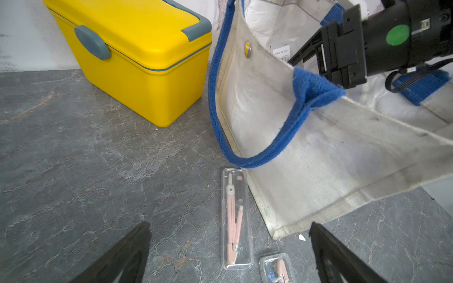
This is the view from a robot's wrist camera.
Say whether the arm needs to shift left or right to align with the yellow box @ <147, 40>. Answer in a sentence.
I'd say left.
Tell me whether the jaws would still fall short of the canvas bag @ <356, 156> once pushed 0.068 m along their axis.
No.
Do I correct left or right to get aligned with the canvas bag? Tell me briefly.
Easy: right.
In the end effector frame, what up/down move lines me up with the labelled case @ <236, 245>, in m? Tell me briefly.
0.144 m down in the tool frame.
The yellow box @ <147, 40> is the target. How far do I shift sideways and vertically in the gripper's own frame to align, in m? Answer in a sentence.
It's 0.105 m to the left and 0.102 m up in the gripper's frame.
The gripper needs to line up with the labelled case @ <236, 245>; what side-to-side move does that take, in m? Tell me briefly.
Should be 0.009 m to the right.
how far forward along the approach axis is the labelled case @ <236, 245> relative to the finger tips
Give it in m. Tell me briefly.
0.079 m forward.
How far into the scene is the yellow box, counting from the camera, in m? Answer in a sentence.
It's 0.198 m away.
